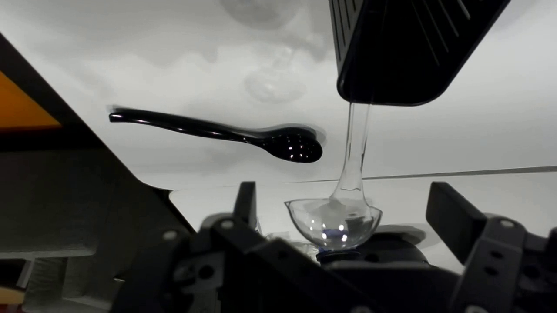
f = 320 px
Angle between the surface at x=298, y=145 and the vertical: 76 deg
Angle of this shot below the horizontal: 32 deg
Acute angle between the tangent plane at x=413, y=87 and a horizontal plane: 77 deg
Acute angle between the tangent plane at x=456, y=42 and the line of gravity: 4 deg
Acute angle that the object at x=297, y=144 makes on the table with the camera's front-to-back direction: 75 deg
